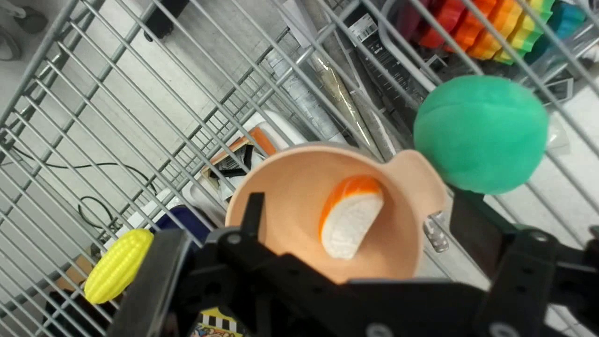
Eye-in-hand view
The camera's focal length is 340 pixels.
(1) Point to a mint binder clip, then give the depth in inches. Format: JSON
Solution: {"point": null, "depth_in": null}
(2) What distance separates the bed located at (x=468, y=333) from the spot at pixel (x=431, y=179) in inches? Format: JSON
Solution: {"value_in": null}
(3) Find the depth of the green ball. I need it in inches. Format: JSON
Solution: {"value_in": 6.7}
